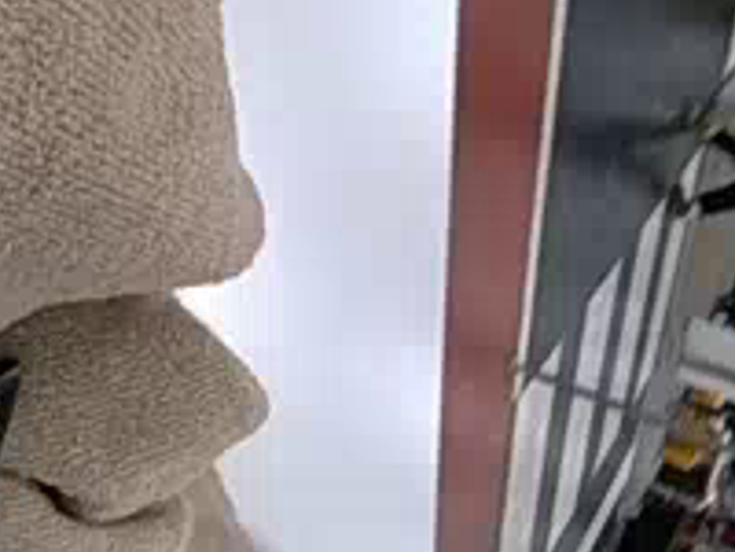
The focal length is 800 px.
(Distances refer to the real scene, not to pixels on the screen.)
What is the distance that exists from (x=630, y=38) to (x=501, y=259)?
4.618 ft

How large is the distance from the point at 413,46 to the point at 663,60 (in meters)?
4.479

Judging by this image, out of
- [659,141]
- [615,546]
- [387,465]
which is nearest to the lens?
[387,465]

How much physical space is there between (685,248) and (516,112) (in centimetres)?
436.6

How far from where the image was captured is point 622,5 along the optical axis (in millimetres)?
3558

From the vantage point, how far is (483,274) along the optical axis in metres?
3.096

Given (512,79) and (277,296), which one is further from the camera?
(512,79)

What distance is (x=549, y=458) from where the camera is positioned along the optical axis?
4.884 m

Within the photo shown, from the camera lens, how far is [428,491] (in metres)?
0.676

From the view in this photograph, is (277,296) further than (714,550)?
No

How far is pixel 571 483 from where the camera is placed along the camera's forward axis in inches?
224.06

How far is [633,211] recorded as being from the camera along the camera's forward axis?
16.106 ft

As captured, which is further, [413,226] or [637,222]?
[637,222]

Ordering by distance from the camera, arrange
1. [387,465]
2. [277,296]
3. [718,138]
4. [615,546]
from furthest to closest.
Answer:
1. [615,546]
2. [718,138]
3. [387,465]
4. [277,296]

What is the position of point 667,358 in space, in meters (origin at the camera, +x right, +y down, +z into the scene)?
(2.692, 0.745, 7.485)

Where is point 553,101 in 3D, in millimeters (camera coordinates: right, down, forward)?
(718, -686, 3172)

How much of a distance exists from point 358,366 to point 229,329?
0.463 feet

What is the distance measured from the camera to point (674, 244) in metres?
6.262

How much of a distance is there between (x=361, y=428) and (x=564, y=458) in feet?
16.448

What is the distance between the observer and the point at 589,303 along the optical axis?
4.621 meters

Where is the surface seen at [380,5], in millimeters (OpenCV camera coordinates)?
(6, -139, 406)

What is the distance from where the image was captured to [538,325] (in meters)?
3.857

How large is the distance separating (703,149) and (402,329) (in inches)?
249.00
